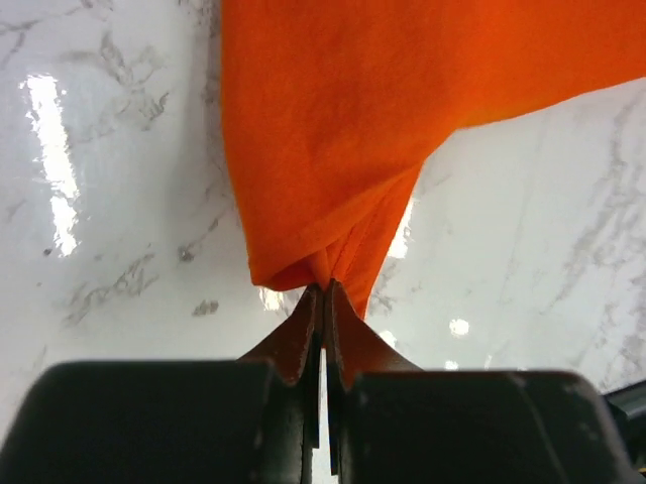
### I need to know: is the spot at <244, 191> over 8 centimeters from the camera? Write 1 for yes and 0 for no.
1

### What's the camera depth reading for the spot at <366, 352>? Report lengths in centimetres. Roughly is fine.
8 centimeters

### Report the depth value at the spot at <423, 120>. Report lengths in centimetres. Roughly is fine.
15 centimeters

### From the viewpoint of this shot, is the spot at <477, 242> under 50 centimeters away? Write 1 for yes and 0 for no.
1

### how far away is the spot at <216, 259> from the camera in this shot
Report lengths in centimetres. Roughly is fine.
16 centimeters

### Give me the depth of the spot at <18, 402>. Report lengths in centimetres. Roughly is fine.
15 centimeters

